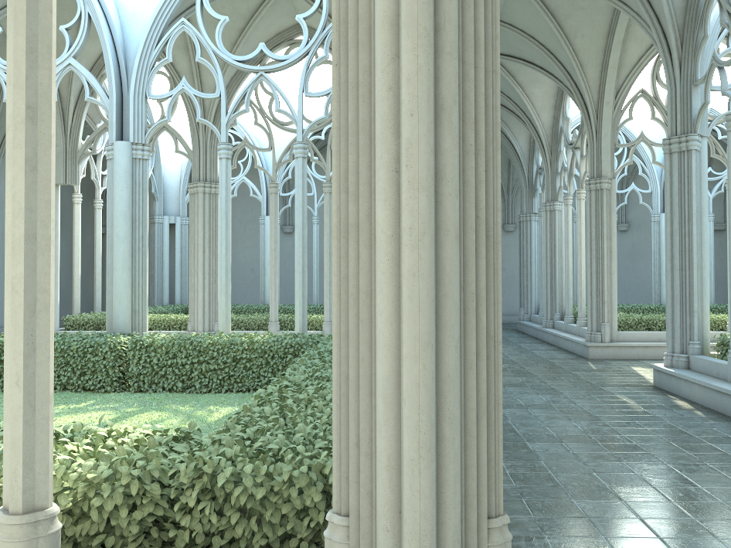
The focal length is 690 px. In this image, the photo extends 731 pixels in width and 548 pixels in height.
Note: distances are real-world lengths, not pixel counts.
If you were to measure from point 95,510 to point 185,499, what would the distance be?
436 millimetres

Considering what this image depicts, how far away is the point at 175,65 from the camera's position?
15436mm

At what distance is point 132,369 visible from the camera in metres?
10.4

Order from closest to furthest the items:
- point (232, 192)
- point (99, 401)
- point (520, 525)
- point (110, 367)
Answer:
point (520, 525), point (99, 401), point (110, 367), point (232, 192)

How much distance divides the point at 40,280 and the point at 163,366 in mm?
7919

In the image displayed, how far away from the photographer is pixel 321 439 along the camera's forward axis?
12.9ft

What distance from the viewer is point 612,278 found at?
51.1 ft

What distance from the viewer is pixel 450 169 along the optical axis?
8.71 feet

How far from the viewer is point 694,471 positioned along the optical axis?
20.8 feet

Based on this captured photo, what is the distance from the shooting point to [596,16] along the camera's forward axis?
14388 mm

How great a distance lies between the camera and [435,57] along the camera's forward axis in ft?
8.70

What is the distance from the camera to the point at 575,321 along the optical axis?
19144 millimetres

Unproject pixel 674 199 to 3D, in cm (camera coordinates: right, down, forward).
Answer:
(497, -119, 1102)

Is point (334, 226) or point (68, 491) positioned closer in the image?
point (334, 226)

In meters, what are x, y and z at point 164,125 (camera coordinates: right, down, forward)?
(-4.78, -3.52, 16.21)

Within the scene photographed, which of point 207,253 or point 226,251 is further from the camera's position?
point 207,253

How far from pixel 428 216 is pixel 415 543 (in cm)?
122

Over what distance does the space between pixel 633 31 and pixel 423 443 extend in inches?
570

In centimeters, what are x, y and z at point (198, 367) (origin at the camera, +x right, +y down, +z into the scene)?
(-250, 140, 1030)

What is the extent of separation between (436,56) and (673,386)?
9576 millimetres

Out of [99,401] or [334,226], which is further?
[99,401]

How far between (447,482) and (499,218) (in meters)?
1.08

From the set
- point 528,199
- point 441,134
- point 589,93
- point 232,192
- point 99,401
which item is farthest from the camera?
point 232,192
